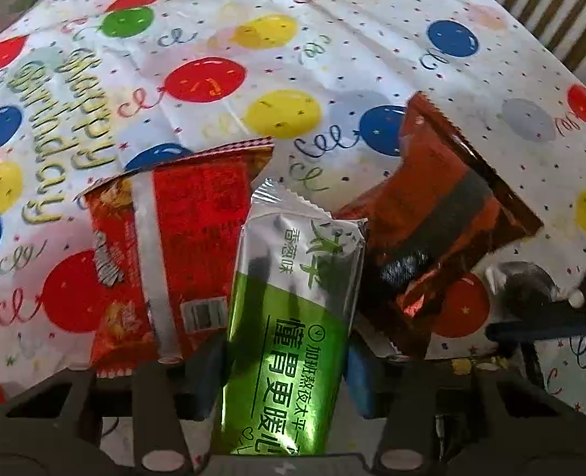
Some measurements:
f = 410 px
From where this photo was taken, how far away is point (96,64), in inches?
9.7 inches
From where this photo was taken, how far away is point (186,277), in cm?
16.4 centimetres
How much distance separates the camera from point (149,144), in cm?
22.0 centimetres
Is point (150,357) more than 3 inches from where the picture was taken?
Yep
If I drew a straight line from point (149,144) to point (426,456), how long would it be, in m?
0.212 metres
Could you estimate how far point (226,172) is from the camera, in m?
0.178 metres
